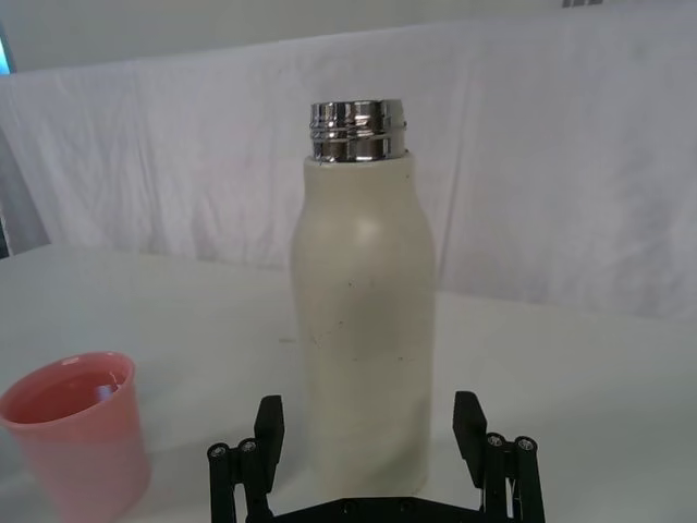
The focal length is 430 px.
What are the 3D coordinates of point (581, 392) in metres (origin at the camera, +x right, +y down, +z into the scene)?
(0.187, 0.102, 0.347)

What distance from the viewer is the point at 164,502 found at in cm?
26.7

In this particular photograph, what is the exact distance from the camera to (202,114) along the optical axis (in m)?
0.658

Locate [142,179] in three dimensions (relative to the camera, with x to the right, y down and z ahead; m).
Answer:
(-0.371, -0.158, 0.753)

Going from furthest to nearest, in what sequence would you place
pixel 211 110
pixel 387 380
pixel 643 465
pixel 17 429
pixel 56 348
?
pixel 211 110 → pixel 56 348 → pixel 643 465 → pixel 17 429 → pixel 387 380

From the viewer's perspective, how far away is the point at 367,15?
2.355ft

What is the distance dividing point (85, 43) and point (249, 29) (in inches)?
17.11

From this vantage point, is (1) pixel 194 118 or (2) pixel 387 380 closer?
(2) pixel 387 380

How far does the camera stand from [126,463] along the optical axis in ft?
0.829

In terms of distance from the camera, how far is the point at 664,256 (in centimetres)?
48.4

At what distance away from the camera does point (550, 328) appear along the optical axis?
44.6cm

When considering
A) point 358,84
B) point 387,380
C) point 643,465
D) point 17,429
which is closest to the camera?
point 387,380

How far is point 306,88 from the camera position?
579 millimetres

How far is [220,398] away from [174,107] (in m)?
0.507

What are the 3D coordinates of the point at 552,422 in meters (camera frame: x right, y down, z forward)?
(0.149, 0.115, 0.317)

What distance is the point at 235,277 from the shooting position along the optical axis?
2.017 feet

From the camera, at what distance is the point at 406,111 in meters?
0.534

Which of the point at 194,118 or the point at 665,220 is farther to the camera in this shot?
the point at 194,118

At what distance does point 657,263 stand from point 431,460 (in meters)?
0.382

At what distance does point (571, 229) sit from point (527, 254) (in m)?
0.058

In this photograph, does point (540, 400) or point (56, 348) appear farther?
point (56, 348)

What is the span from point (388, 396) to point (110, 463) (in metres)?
0.171

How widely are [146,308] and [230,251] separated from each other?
0.223m
